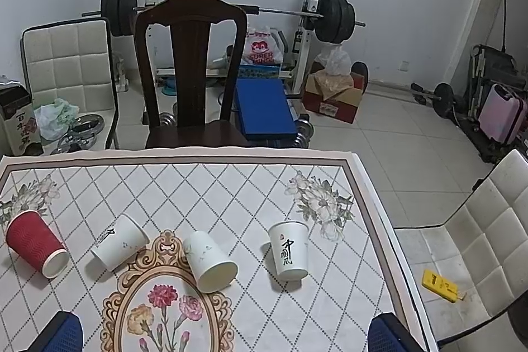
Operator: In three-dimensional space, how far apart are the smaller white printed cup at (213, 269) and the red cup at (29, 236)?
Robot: 332 millimeters
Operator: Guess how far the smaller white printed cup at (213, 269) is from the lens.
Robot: 543 millimeters
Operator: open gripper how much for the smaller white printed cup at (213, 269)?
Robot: 62 millimeters
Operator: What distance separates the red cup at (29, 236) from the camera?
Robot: 543 millimeters
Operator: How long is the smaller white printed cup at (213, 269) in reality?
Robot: 104 millimeters
